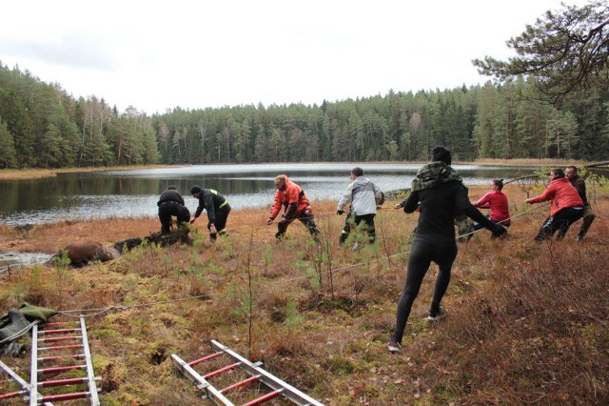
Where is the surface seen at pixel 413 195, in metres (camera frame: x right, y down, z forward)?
(1.17, -0.08, 4.59)

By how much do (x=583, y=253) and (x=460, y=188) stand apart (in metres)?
3.01

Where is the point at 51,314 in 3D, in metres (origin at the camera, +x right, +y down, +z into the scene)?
(-3.44, 1.52, 5.81)

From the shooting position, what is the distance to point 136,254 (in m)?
9.84

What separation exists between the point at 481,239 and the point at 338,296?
4.33 m

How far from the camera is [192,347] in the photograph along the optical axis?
4.93 meters

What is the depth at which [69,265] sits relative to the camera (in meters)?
10.0

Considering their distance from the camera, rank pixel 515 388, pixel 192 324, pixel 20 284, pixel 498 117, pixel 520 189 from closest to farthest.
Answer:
pixel 515 388 < pixel 192 324 < pixel 20 284 < pixel 520 189 < pixel 498 117

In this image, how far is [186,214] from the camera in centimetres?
1132

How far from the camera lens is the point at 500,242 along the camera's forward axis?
8.56 metres

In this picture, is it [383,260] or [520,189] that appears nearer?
[383,260]

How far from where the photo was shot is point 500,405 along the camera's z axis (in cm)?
313

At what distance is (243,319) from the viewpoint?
5.68 m

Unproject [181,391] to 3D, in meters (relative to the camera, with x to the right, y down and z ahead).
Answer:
(-1.14, 1.74, 3.94)

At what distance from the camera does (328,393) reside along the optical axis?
382 cm

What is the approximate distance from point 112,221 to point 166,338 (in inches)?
720

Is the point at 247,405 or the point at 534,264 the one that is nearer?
the point at 247,405

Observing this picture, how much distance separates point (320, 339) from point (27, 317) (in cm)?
383

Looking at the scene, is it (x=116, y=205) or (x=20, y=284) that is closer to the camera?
(x=20, y=284)

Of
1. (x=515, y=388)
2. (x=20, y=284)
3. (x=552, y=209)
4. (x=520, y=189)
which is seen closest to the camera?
(x=515, y=388)

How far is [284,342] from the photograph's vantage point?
4590mm

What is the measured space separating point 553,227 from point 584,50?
3.93 meters

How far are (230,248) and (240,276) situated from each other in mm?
1708
